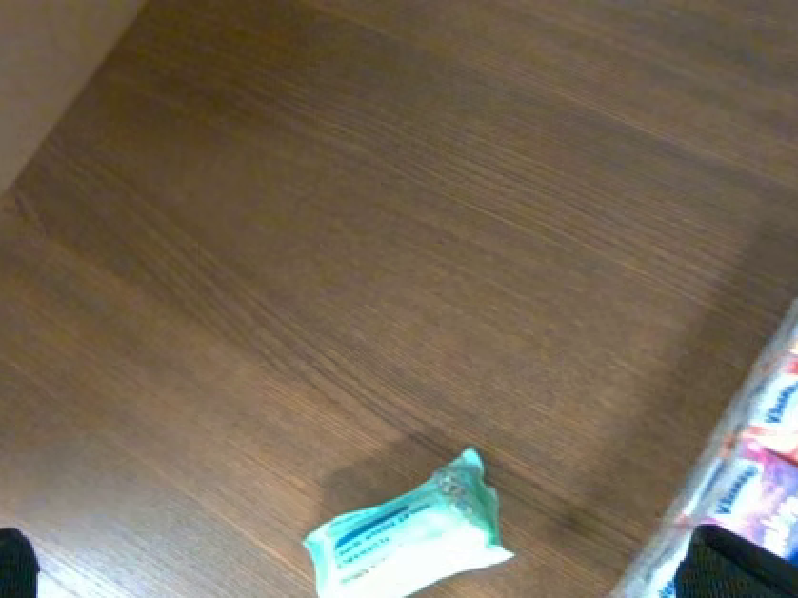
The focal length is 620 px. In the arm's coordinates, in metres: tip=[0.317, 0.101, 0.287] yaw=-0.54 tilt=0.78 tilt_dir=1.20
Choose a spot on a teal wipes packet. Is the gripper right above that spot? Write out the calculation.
Teal wipes packet: pixel (395, 545)
Where the gripper would land: (458, 550)
Offset right in the picture ≈ -0.034 m
Offset up in the picture ≈ 0.003 m
Picture right, in the arm's axes = (cos(yaw), sin(yaw)) = (cos(-0.54), sin(-0.54)) = (0.858, -0.514)
Picture up, in the arm's axes = (-sin(yaw), cos(yaw)) = (0.514, 0.858)
Move = offset right * picture right + offset up * picture up = -0.034 * (0.858, -0.514) + 0.003 * (0.514, 0.858) = (-0.028, 0.020) m
Goal = tip + move = (0.317, 0.101) + (-0.028, 0.020) = (0.289, 0.121) m
Distance to move = sqrt((-0.028)^2 + 0.020^2) = 0.034 m
Lined up (within 0.02 m)? 0.034 >= 0.02, so no
